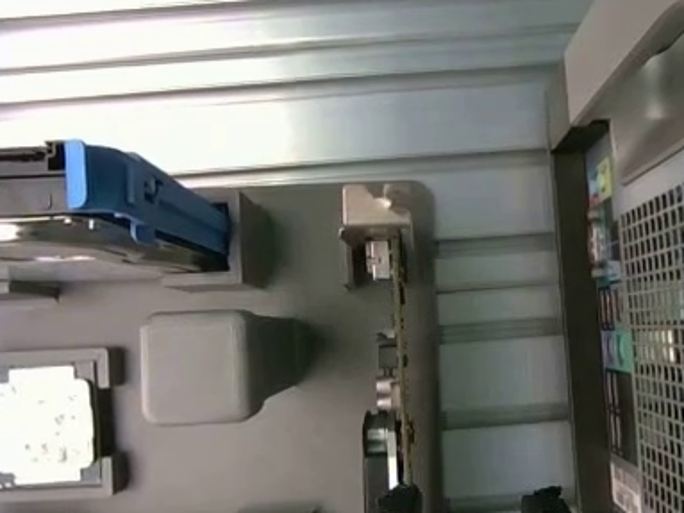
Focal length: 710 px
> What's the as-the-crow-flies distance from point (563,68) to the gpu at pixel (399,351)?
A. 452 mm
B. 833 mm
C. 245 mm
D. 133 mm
D. 133 mm
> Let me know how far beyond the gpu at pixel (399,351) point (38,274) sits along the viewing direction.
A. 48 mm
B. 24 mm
A. 48 mm
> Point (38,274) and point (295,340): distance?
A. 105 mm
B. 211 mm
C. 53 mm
A. 105 mm
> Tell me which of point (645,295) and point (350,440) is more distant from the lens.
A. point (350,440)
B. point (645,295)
A. point (350,440)
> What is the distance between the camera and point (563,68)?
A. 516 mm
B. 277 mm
B. 277 mm
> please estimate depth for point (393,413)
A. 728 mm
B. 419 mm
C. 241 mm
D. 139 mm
C. 241 mm
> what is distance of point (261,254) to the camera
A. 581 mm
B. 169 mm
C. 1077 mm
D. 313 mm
D. 313 mm
